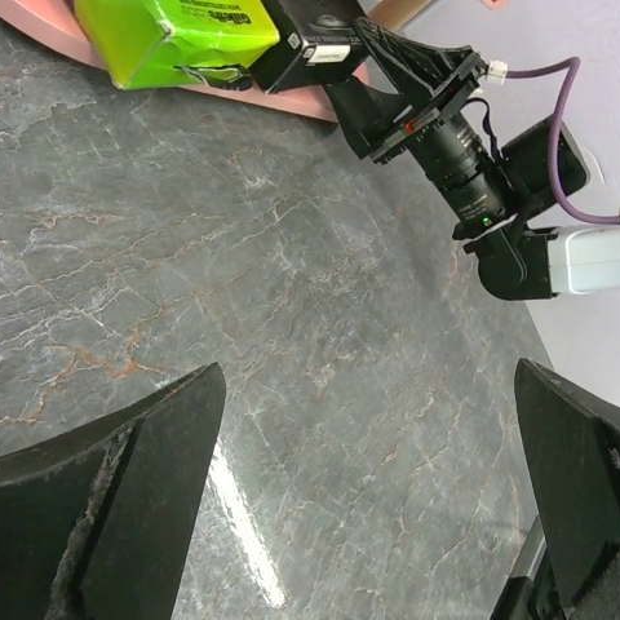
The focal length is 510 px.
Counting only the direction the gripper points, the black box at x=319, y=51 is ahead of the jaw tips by 10.7 in.
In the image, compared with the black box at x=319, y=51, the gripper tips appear lower.
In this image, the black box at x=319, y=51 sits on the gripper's left.
